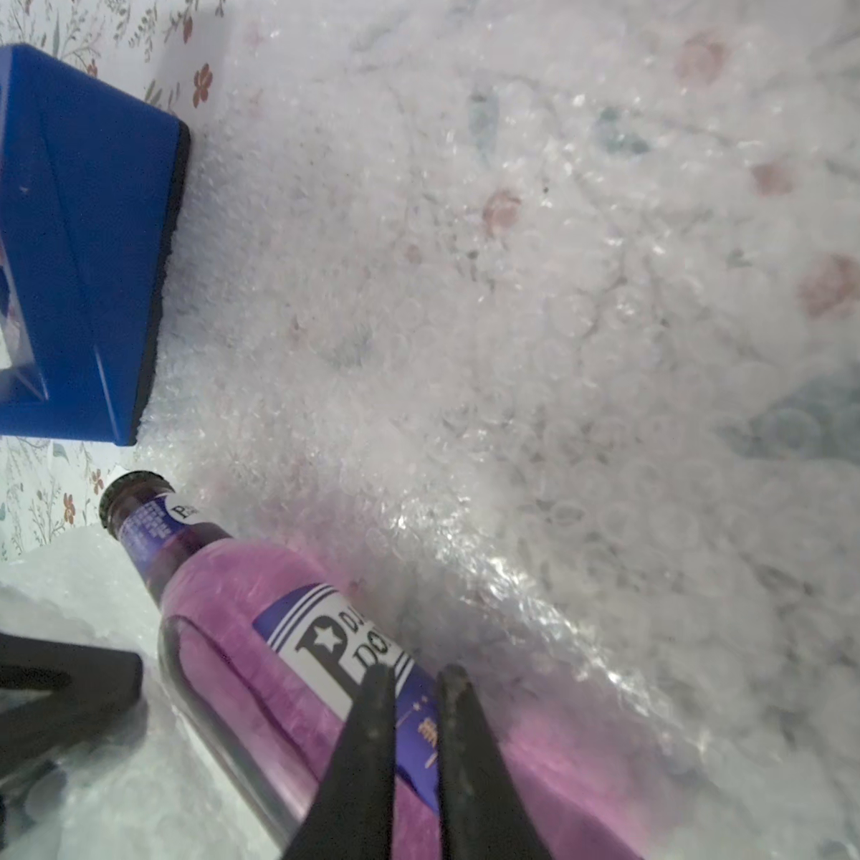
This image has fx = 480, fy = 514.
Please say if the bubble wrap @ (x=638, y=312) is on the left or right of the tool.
right
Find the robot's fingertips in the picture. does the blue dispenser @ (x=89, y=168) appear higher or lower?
higher
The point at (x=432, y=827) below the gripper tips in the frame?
yes
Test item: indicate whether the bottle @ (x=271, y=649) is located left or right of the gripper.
left
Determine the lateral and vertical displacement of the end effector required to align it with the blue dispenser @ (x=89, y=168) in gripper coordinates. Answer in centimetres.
13.7 cm left / 8.7 cm up
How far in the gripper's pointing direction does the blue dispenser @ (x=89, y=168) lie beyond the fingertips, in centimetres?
15.8 cm
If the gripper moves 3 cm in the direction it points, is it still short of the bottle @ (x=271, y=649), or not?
no
